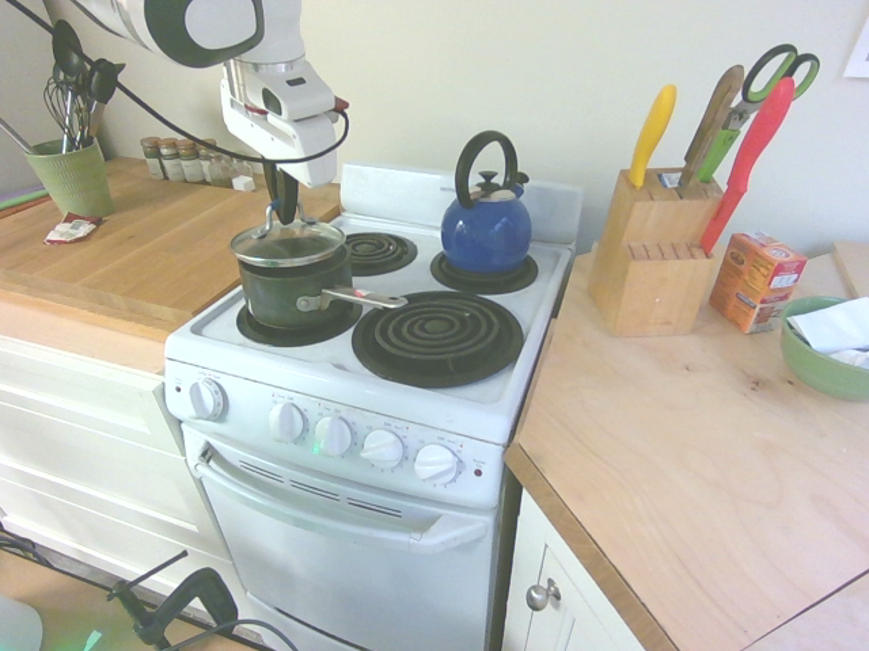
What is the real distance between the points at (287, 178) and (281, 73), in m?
0.133
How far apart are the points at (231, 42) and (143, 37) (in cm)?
7.4
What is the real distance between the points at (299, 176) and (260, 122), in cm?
8.8
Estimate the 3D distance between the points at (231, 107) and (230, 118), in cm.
1.8
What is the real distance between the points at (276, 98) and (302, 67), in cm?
5.8
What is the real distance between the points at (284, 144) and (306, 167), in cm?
4.7
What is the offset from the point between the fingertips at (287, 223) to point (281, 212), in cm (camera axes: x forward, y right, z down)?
-2.7, 0.0, -0.9
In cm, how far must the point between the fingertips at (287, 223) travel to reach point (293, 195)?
4.9
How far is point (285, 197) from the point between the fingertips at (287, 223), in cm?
5.2
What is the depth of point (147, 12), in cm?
44.0
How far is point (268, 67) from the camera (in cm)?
54.4
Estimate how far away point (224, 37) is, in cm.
47.7
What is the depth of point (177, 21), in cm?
44.5
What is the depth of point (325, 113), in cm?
56.8
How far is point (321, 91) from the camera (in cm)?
56.1
